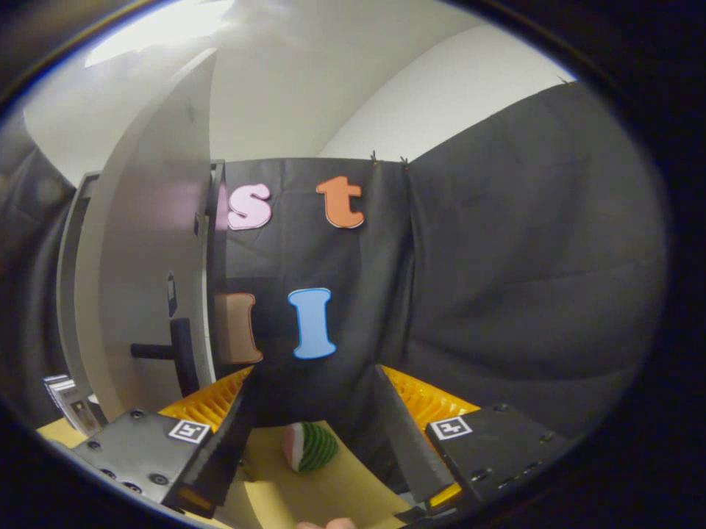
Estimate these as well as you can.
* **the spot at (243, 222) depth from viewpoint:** 93.1 cm
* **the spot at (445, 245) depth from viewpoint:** 85.7 cm
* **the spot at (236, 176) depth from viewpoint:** 97.3 cm
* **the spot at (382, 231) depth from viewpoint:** 101.5 cm
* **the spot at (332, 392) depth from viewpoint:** 84.7 cm
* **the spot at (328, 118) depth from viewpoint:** 183.0 cm
